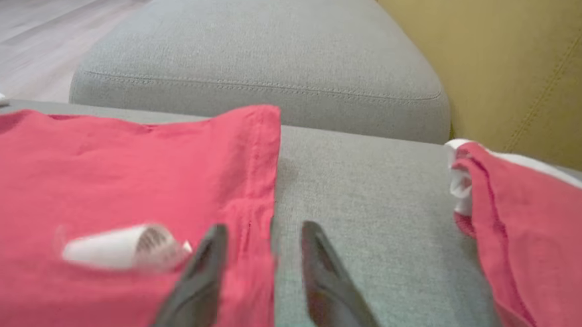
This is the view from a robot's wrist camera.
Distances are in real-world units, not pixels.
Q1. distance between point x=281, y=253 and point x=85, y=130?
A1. 16.4 cm

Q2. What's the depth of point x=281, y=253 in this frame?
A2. 15.6 cm

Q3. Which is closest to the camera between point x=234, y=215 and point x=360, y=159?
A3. Point x=234, y=215

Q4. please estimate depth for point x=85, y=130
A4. 21.6 cm

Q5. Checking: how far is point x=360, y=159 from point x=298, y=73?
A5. 23.4 cm

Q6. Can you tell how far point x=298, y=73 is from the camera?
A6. 45.1 cm

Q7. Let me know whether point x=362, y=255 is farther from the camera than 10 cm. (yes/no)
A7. Yes

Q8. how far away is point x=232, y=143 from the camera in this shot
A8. 19.8 cm

